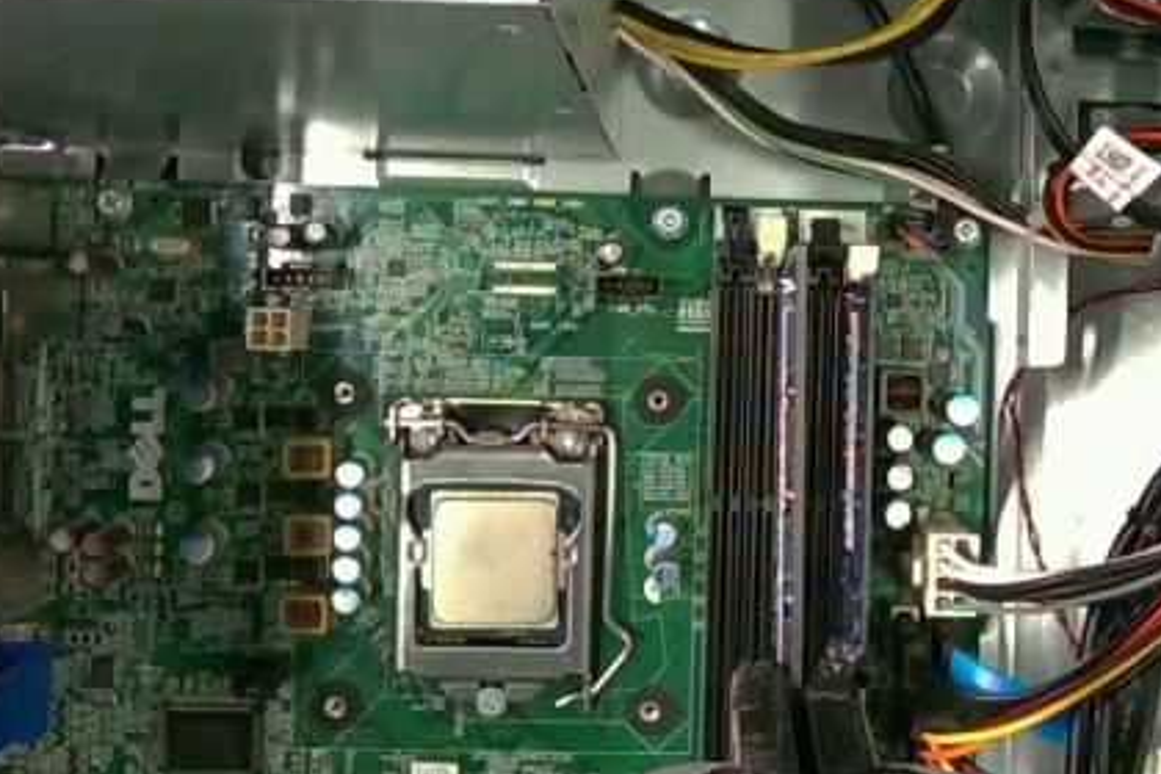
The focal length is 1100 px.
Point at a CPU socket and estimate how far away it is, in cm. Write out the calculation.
Location: (507, 482)
Edges: (501, 402), (501, 681)
Apparent size = 681 − 402 = 279 px
True size ≈ 6.6 cm
Depth = focal length × true size / apparent size = 1100 × 6.6 / 279 = 26.0 cm
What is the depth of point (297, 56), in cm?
15.8
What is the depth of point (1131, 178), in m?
0.197
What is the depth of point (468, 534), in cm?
25.7
